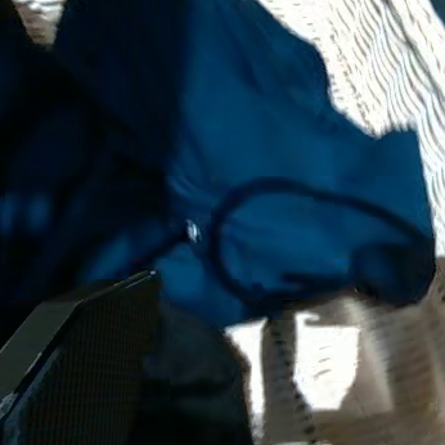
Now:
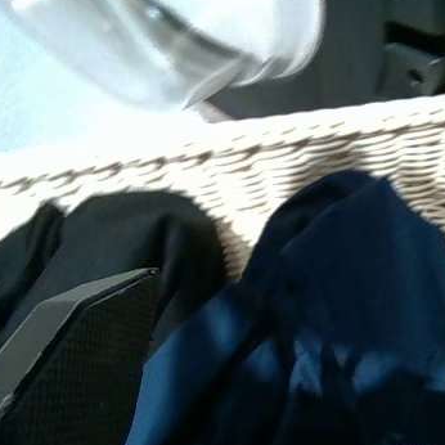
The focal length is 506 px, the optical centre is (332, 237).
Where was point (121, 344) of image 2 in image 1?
on the gripper
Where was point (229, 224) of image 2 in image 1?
[40, 14]
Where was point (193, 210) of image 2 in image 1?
out of view
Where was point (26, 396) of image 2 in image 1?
on the gripper
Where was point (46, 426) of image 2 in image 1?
on the gripper
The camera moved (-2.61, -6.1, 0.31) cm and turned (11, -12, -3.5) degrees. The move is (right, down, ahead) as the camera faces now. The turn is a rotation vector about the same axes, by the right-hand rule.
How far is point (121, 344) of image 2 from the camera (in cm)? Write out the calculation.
Match in image 1: it moves with the camera, so can't triangulate
Depth by eye ≈ 8.5 cm
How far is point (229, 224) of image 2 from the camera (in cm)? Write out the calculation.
Match in image 1: (40, 14)
Lens distortion: small
Without the rotation = (40, 14) rotated by (-11, 12, 3.5) degrees = (190, 124)
Disparity in y = 124 − 224 = -100 px
Pixels from centre = 124 − 237 = -113 px
Depth = (focal length × move down − pixels from centre × move ahead) / disparity = (506 × (-6.1) − (-113) × 0.31) / (-100) = (-3086.6 − (-35.03)) / (-100) = -3051.57 / (-100) = 30.5 cm
